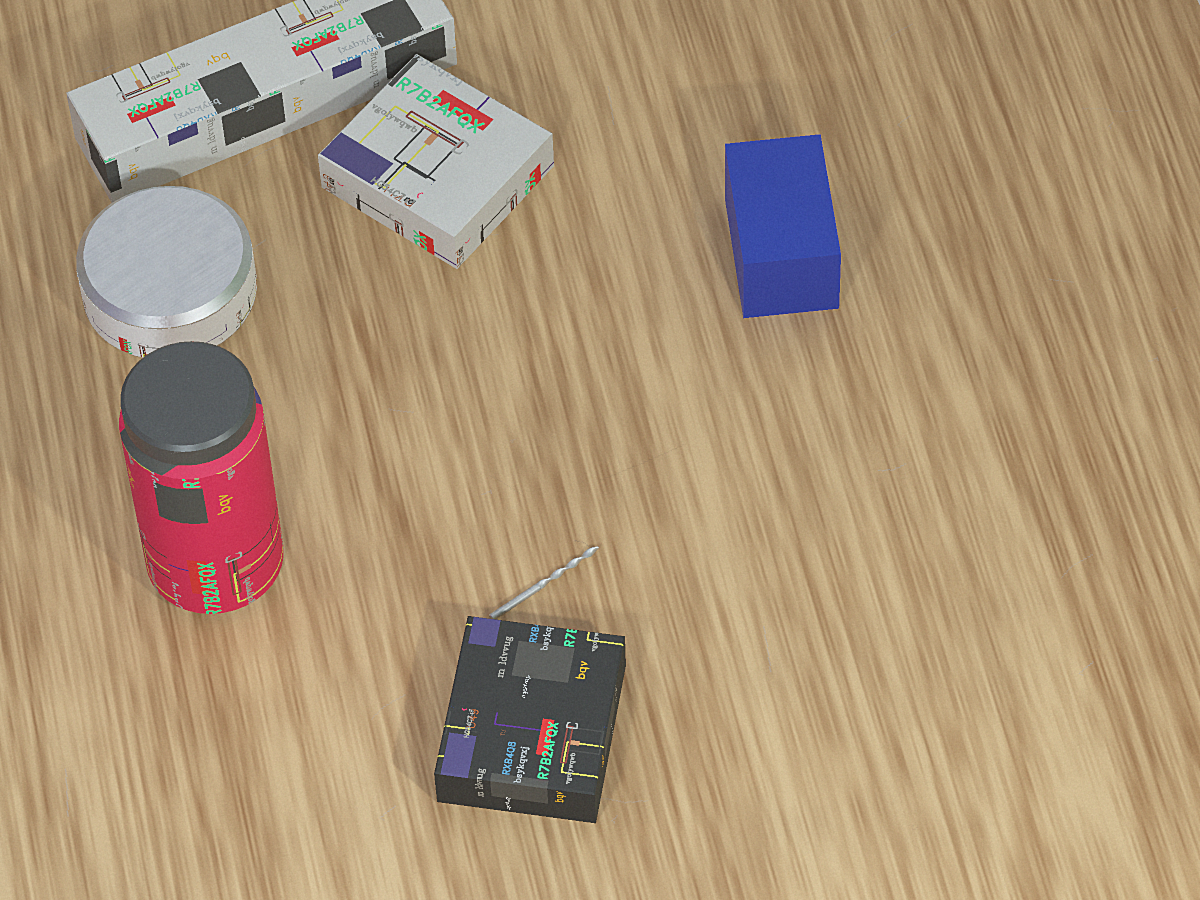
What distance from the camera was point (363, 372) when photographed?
220.3cm

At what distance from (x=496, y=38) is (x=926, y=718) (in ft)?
1.473

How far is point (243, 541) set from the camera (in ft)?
6.830

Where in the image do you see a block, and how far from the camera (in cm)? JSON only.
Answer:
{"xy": [782, 226], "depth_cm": 219.1}

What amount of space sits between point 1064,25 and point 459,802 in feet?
1.764

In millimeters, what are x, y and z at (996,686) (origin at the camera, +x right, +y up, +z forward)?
(182, -108, 2097)

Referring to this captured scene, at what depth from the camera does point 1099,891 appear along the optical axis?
6.684 ft

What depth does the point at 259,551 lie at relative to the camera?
2.098m

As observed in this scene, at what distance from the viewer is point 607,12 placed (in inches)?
91.48

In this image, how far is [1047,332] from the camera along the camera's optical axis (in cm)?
220.7

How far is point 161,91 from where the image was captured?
7.392 feet

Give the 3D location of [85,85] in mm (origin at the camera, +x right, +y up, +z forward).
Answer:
(-254, 180, 2256)

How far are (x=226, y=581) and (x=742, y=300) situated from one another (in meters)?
0.295

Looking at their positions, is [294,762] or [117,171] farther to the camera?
[117,171]

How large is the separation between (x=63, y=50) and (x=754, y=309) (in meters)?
0.387

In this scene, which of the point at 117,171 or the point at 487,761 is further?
the point at 117,171

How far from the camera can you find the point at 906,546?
2.141 metres
